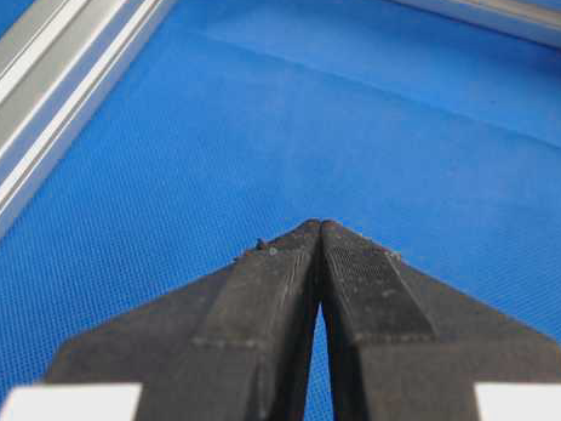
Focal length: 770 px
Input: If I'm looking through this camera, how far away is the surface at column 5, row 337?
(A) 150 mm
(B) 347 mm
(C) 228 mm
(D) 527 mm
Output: (C) 228 mm
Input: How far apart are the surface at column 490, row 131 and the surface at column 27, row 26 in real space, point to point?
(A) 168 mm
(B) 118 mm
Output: (A) 168 mm
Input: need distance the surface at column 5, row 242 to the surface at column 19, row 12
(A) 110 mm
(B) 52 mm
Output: (A) 110 mm
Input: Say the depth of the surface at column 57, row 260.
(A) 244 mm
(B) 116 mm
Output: (A) 244 mm
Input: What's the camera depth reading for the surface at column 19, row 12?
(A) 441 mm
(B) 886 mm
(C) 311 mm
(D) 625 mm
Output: (C) 311 mm
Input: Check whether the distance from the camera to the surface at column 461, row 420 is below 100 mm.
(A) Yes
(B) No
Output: (A) Yes
